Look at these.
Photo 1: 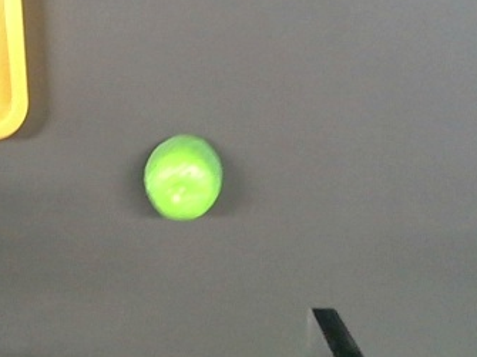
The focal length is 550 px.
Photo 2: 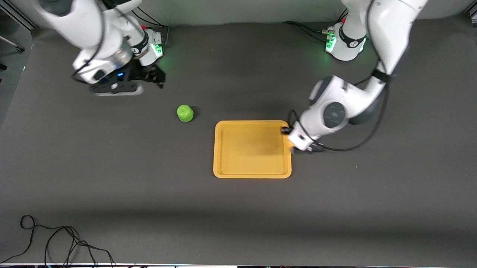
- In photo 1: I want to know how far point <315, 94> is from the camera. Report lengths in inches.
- 21.5 in.
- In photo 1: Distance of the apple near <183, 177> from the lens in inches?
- 19.4 in.
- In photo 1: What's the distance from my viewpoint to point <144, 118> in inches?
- 21.2 in.
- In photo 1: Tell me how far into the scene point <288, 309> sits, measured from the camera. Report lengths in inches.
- 24.4 in.
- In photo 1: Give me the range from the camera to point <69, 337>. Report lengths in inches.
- 24.0 in.
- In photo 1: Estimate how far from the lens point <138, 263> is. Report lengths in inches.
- 23.2 in.
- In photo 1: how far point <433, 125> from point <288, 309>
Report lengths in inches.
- 9.6 in.
